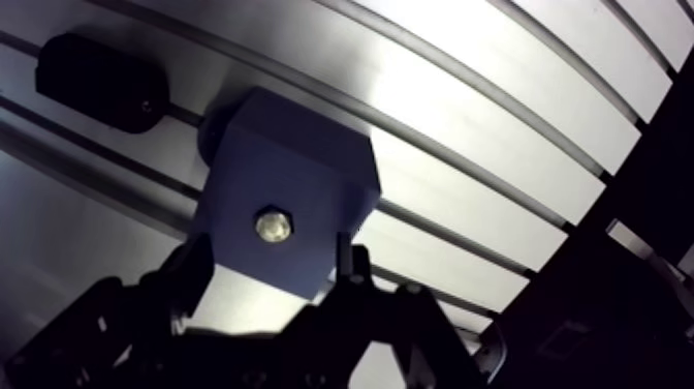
**Range to point [303, 72]?**
21.9 cm

**Depth-wise, which is further back, point [647, 353] or point [189, 64]?**
point [647, 353]

**From the camera's point of view, is point [372, 354] more than 10 cm away? Return a boolean.**
true

**What's the z-distance of point [647, 114] from the camera?**
22.5 cm

**Is point [18, 229] nearer the camera than point [538, 306], or is it the reverse?**
point [18, 229]

